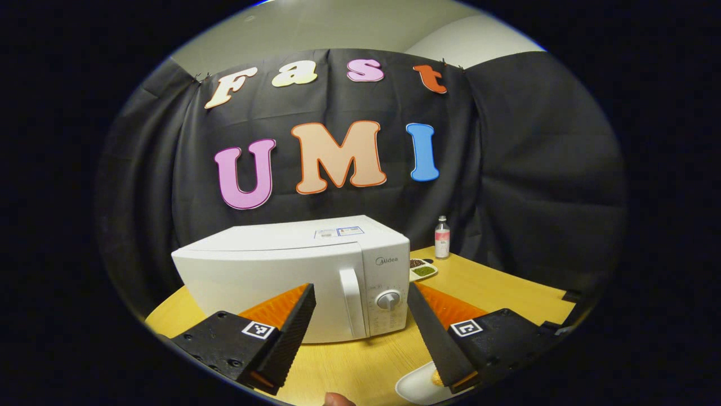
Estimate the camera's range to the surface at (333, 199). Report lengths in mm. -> Around 657 mm
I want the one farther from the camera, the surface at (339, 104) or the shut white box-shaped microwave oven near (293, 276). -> The surface at (339, 104)
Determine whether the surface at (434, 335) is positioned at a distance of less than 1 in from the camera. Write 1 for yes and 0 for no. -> 0
